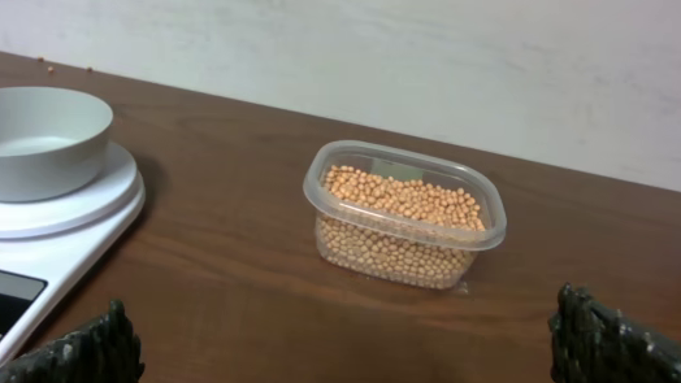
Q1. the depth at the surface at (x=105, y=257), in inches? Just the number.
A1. 12.4

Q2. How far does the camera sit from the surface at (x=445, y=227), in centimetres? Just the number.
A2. 30.0

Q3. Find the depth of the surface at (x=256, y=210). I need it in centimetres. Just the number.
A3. 39.5

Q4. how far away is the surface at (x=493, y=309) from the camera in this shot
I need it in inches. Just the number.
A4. 13.4

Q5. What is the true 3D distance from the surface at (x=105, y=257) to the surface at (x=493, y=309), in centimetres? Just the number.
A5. 30.5

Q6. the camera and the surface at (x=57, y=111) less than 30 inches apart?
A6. yep

